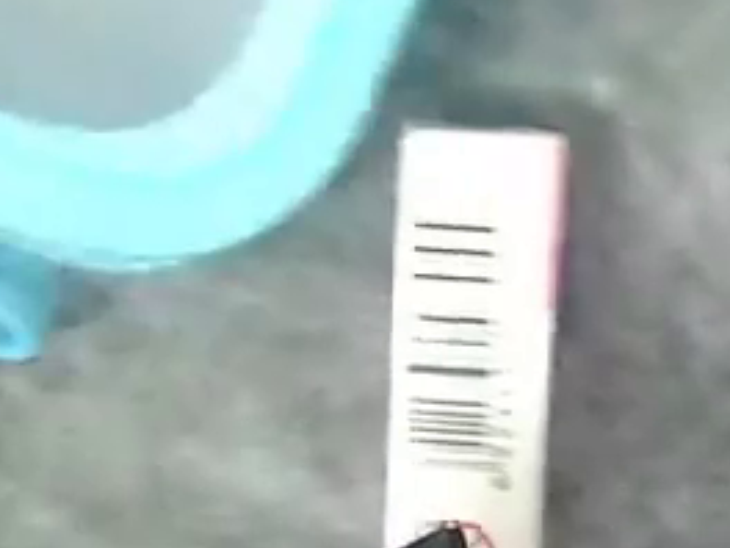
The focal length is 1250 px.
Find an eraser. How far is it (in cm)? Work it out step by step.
Location: (482, 361)
Edges: (387, 415), (547, 422)
Apparent span = √((547 − 387)² + (422 − 415)²) = 160 px
True span ≈ 1.7 cm
Distance = focal length × true span / apparent span = 1250 × 1.7 / 160 = 13.3 cm
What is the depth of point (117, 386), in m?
0.146
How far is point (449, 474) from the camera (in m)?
0.136
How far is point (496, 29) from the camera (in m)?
0.140
